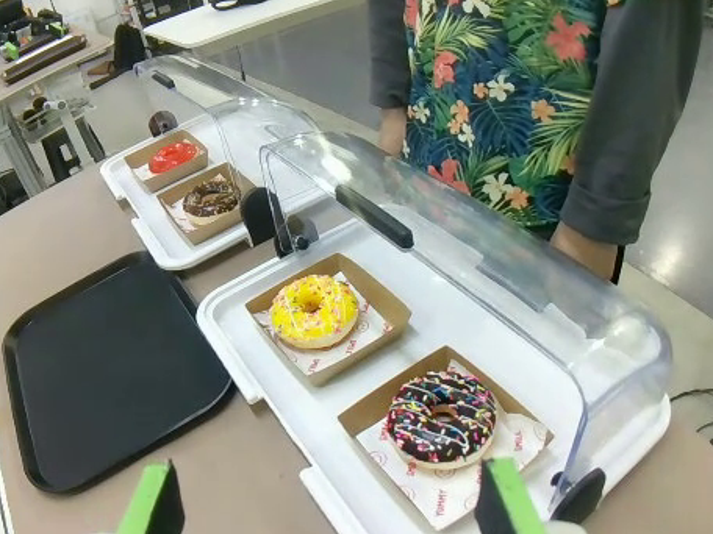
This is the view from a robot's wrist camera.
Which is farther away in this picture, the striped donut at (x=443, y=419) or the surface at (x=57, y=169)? the surface at (x=57, y=169)
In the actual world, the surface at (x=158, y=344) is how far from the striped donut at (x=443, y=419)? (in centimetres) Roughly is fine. 35 centimetres
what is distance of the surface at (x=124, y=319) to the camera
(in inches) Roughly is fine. 26 inches
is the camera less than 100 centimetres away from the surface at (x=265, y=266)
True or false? true
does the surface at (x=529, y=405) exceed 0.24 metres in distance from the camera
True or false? true
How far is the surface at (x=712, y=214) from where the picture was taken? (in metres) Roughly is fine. 1.77 metres
